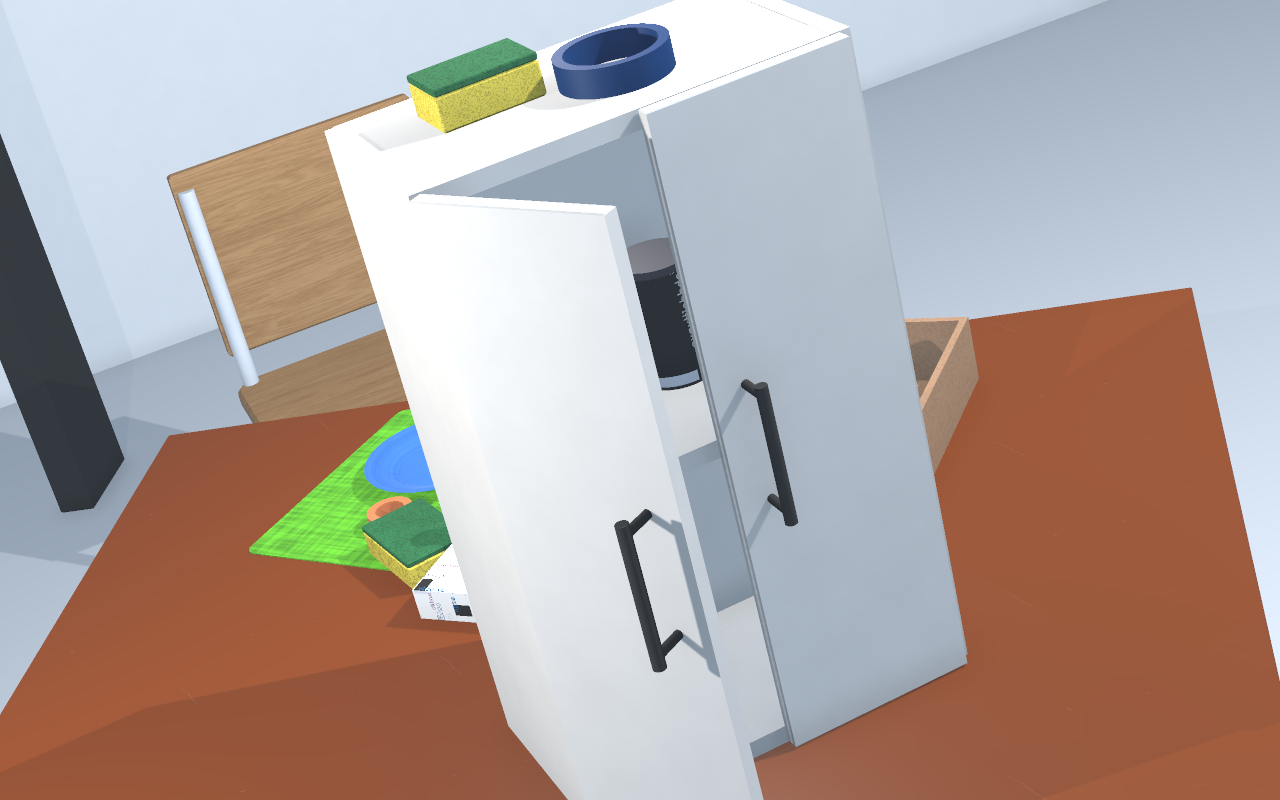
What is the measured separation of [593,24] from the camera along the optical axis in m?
5.295

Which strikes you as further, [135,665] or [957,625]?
[135,665]

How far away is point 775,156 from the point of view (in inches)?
66.09

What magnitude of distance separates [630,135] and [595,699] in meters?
0.474

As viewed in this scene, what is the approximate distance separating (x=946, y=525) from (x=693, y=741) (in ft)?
1.747

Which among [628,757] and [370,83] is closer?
[628,757]

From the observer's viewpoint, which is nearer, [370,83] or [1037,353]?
[1037,353]

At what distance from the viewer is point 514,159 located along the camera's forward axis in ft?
5.262

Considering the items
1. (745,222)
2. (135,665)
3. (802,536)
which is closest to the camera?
(745,222)

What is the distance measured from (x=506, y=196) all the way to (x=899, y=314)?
33.8 centimetres

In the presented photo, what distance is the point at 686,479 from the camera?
6.572ft

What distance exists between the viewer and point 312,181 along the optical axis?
12.100 ft

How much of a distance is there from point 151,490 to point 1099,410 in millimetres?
1096

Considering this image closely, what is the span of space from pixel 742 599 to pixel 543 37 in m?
3.367

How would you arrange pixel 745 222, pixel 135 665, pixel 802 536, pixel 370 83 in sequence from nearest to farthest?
1. pixel 745 222
2. pixel 802 536
3. pixel 135 665
4. pixel 370 83

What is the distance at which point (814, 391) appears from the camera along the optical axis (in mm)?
1768

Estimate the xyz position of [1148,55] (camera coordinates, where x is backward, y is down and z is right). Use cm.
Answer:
(-541.3, -84.2, 124.3)

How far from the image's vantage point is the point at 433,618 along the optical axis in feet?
7.209

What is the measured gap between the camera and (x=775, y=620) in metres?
1.829

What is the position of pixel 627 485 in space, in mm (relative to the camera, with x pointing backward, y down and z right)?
(-1592, 61, -9)

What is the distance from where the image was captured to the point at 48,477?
450.2 centimetres

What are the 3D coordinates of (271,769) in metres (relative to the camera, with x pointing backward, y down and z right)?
(-2.035, 0.340, -0.339)

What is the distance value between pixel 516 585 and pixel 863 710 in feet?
1.143
